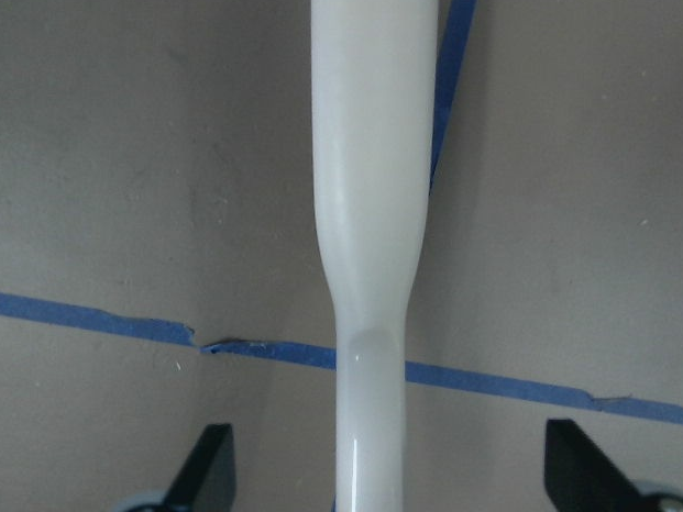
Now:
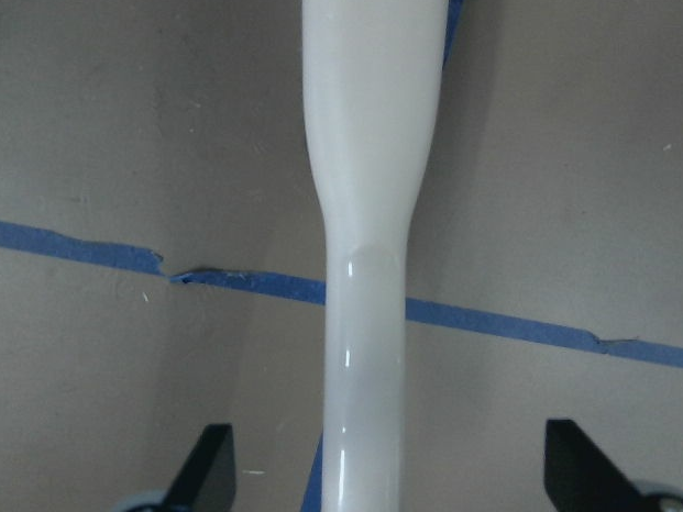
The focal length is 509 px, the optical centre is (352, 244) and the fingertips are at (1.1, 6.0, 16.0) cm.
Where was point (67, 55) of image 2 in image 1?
[116, 163]
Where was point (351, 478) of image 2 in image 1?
out of view
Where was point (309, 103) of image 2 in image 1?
[318, 198]
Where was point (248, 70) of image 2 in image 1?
[268, 171]
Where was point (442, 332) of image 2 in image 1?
[445, 393]
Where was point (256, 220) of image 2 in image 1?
[276, 296]
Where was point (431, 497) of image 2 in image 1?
out of view
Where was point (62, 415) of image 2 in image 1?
[102, 473]
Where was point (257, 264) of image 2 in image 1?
[277, 334]
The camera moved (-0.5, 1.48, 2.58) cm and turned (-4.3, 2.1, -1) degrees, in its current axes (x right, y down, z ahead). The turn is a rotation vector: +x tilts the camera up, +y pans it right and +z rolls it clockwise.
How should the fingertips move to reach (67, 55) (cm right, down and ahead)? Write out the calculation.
Match in image 1: (116, 163)
Lens distortion: small
Corrected for the turn = (116, 163) rotated by (4.3, -2.1, 1) degrees = (91, 117)
Shift in y = 117 - 55 = 62 px
Pixels from centre = 117 - 244 = -127 px
Depth = (focal length * move down - pixels from centre * move ahead) / shift = (509 * 1.48 - (-127) * 2.58) / 62 = (753.32 - (-327.66)) / 62 = 1080.98 / 62 = 17.4 cm
Right of the camera = (x - centre x) * depth / focal length = (67 - 352) * 17.4 / 509 = -9.7 cm
Down from the camera = (y - centre y) * depth / focal length = (55 - 244) * 17.4 / 509 = -6.5 cm
From the fingertips = (right, down, depth) - fingertips = (-9.7, -6.5, 17.4) - (1.1, 6.0, 16.0) = (-10.8, -12.5, 1.4) cm
Would closing now pinch that exact spot? no
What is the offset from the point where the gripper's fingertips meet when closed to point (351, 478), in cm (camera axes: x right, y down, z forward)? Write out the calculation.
Match in image 1: out of view, so can't triangulate
Depth by eye ≈ 14.3 cm
Right of the camera = (x - centre x) * depth / focal length = (351 - 352) * 14.3 / 509 = 0.0 cm
Down from the camera = (y - centre y) * depth / focal length = (478 - 244) * 14.3 / 509 = 6.6 cm
From the fingertips = (right, down, depth) - fingertips = (0.0, 6.6, 14.3) - (1.1, 6.0, 16.0) = (-1.1, 0.6, -1.7) cm
Would closing now pinch that exact spot? yes
